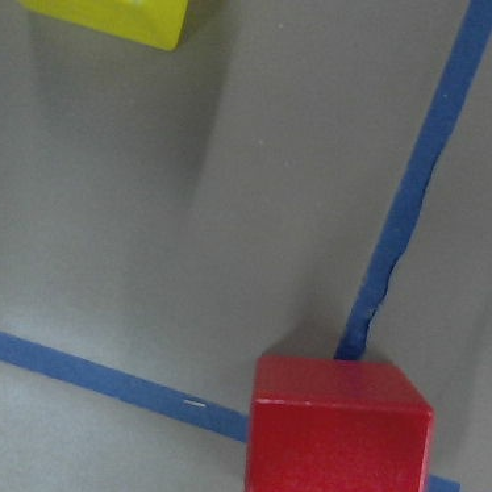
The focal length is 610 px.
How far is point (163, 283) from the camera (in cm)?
20.4
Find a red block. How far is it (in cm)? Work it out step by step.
Location: (340, 434)
Opposite edges: (248, 458), (426, 471)
Apparent span = √((426 - 248)² + (471 - 458)²) = 178 px
Physical span ≈ 4.8 cm
Distance from the camera = focal length × physical span / apparent span = 610 × 4.8 / 178 = 16.4 cm
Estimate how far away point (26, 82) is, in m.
0.193
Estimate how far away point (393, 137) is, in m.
0.196
